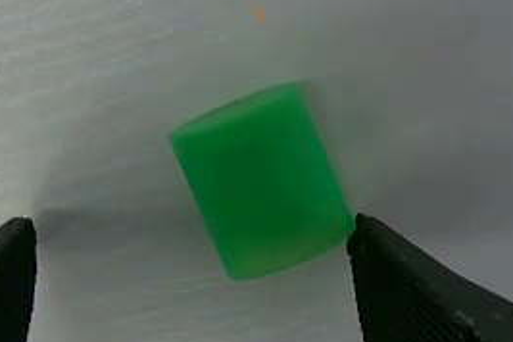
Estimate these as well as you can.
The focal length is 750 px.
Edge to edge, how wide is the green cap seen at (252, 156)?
1.0 inches
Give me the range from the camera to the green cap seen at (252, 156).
5.4 inches
